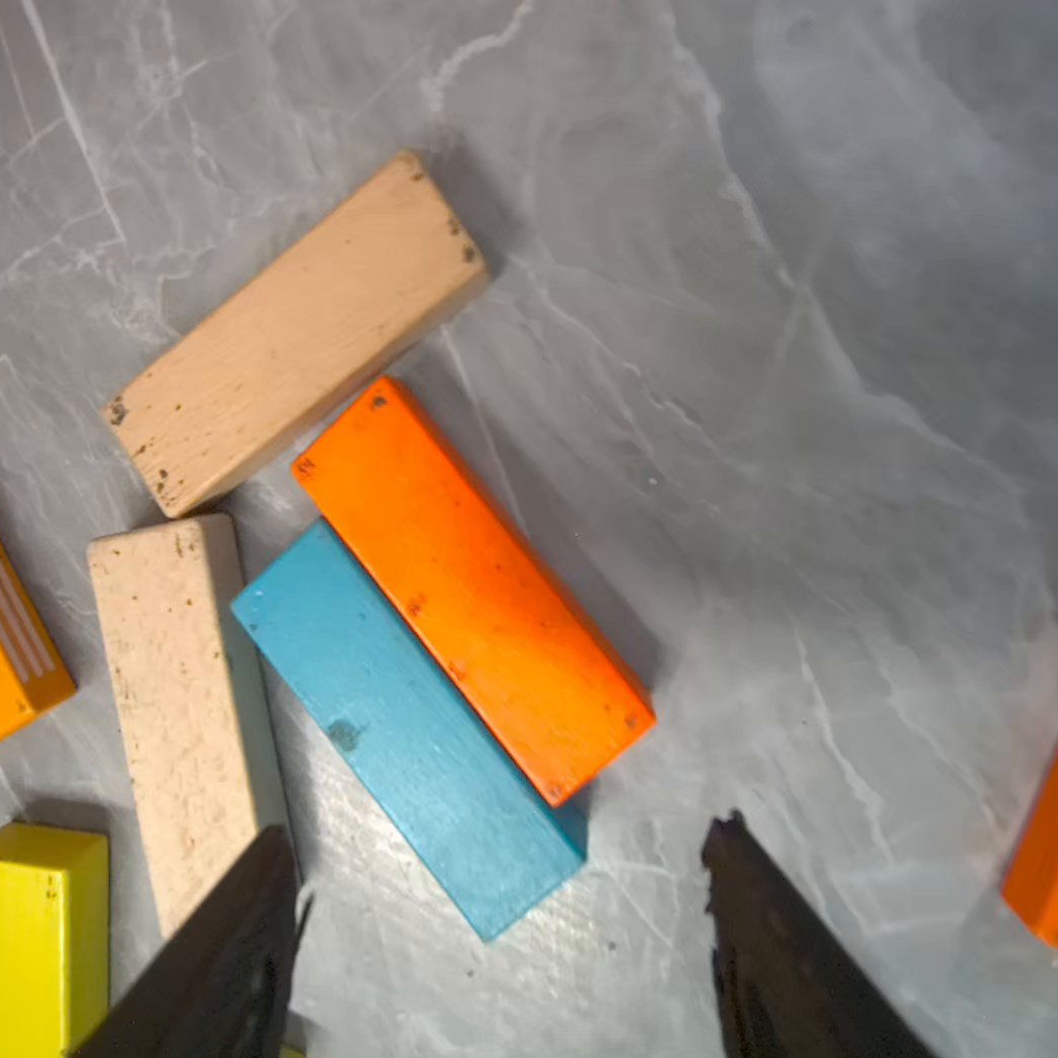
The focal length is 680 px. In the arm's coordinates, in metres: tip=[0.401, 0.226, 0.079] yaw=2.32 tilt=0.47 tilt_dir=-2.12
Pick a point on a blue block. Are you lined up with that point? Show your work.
Blue block: at (489, 837)
Going straight down, the gripper lands at: (542, 726)
Offset right in the picture ≈ -0.012 m
Offset up in the picture ≈ -0.023 m
Picture right, in the arm's axes = (cos(yaw), sin(yaw)) = (cos(2.32), sin(2.32)) = (-0.681, 0.732)
Picture up, in the arm's axes = (-sin(yaw), cos(yaw)) = (-0.732, -0.681)
Move = offset right × picture right + offset up × picture up = -0.012 × (-0.681, 0.732) + (-0.023) × (-0.732, -0.681) = (0.025, 0.007) m
Goal = tip + move = (0.401, 0.226) + (0.025, 0.007) = (0.426, 0.233) m
Distance to move = √(0.025² + 0.007²) = 0.026 m
Lined up (within 0.02 m)? 0.026 ≥ 0.02, so no
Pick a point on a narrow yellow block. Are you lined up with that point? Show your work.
Narrow yellow block: at (31, 871)
Going straight down, the gripper lands at: (542, 726)
Offset right in the picture ≈ -0.122 m
Offset up in the picture ≈ -0.039 m
Picture right, in the arm's axes = (cos(yaw), sin(yaw)) = (cos(2.32), sin(2.32)) = (-0.681, 0.732)
Picture up, in the arm's axes = (-sin(yaw), cos(yaw)) = (-0.732, -0.681)
Move = offset right × picture right + offset up × picture up = -0.122 × (-0.681, 0.732) + (-0.039) × (-0.732, -0.681) = (0.112, -0.063) m
Goal = tip + move = (0.401, 0.226) + (0.112, -0.063) = (0.513, 0.163) m
Distance to move = √(0.112² + (-0.063)²) = 0.129 m
Lined up (within 0.02 m)? 0.129 ≥ 0.02, so no
